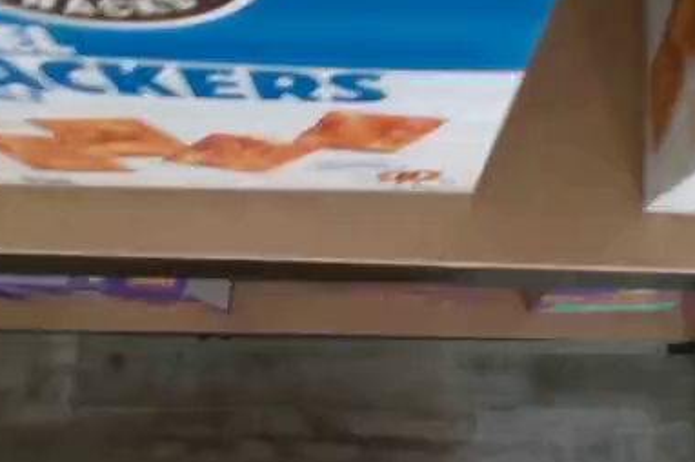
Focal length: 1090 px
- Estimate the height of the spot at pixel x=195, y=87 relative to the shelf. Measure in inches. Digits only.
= 4.6
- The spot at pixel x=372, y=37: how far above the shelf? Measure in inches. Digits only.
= 5.8
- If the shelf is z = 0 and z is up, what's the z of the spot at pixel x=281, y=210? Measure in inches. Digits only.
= 0.0
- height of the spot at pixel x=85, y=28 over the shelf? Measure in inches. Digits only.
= 5.7
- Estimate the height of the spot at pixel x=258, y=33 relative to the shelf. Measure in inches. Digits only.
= 5.8
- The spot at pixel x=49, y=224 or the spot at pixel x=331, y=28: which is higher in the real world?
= spot at pixel x=331, y=28
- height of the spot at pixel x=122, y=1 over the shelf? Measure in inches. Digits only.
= 6.2
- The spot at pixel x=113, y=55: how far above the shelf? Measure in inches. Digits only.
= 5.3
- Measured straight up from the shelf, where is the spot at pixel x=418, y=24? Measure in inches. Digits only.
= 6.1
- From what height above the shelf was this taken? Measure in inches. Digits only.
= 12.7
